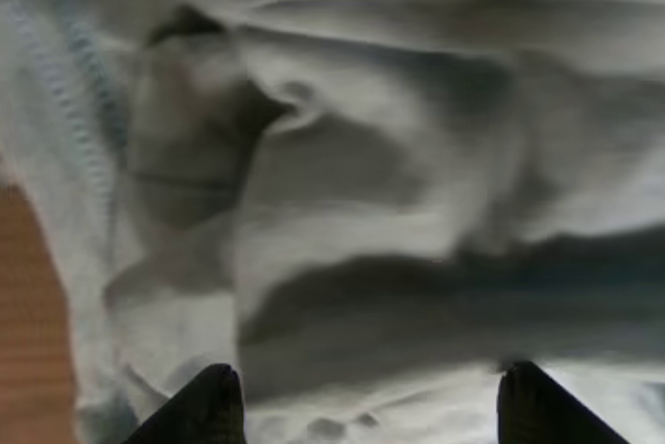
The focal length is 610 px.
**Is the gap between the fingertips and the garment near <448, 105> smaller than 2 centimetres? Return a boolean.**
False

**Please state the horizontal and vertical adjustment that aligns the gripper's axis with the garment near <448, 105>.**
Right 1.2 centimetres, up 4.2 centimetres

